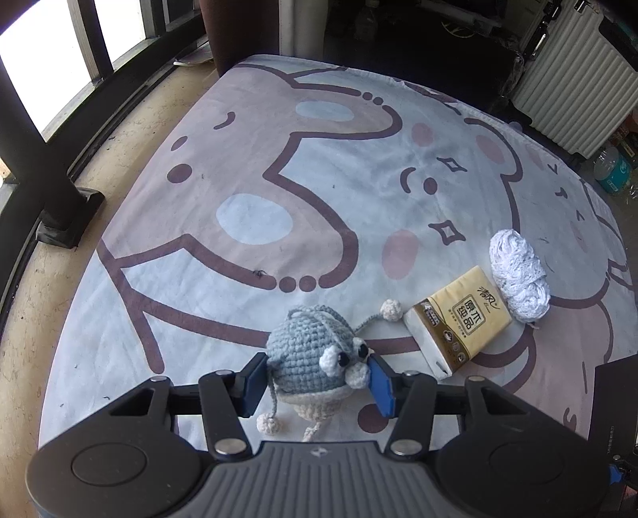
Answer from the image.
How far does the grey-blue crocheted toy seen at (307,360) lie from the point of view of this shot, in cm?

13.6 centimeters

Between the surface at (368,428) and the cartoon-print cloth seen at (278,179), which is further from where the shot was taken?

the cartoon-print cloth seen at (278,179)

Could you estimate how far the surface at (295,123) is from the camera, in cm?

28.0 centimeters

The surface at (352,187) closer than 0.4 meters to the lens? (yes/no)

yes

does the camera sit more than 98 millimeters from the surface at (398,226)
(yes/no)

yes

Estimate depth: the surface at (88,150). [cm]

30.8 centimeters

